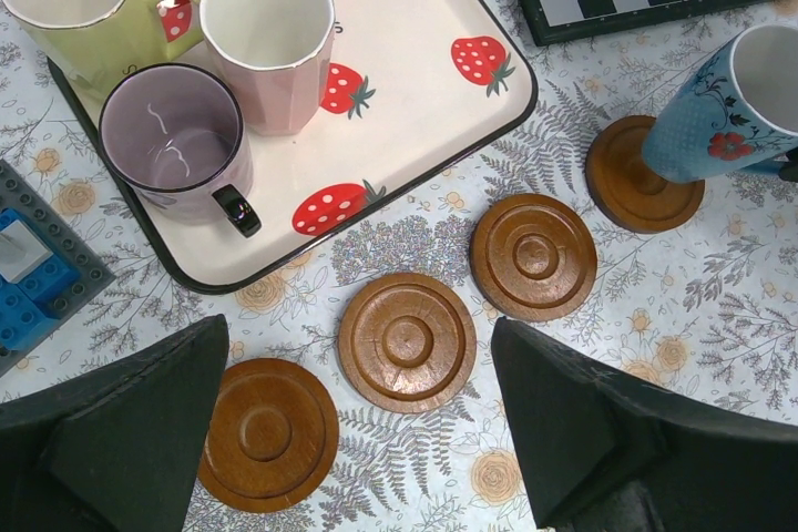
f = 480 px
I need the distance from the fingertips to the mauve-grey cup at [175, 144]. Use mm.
302 mm
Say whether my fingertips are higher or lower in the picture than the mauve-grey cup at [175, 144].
lower
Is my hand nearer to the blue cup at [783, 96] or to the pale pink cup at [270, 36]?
the pale pink cup
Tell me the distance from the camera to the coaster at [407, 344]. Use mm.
377 mm
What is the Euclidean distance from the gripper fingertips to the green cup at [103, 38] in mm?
269 mm
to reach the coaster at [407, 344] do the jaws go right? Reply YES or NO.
YES
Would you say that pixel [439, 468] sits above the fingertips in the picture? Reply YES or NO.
NO
